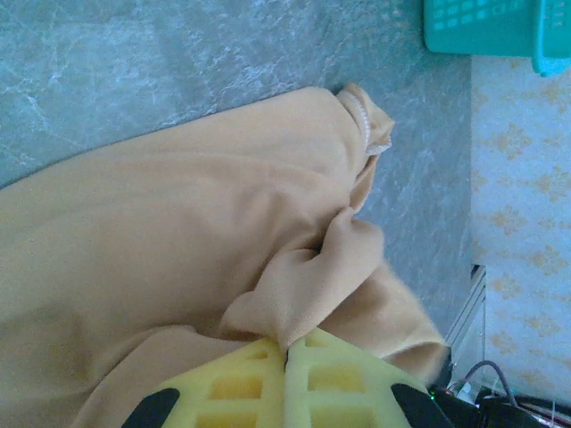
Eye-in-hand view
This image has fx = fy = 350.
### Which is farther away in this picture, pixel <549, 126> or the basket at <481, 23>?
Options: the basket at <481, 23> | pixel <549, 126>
pixel <549, 126>

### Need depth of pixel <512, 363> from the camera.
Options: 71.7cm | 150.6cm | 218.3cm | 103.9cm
71.7cm

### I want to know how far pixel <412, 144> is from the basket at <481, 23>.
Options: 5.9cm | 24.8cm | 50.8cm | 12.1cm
12.1cm

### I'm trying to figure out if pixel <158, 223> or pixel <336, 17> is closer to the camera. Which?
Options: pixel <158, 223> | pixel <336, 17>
pixel <158, 223>

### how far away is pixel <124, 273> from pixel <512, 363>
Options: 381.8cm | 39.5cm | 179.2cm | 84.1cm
84.1cm

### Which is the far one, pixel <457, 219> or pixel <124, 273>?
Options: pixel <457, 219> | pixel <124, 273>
pixel <457, 219>

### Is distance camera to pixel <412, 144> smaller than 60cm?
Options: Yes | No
Yes

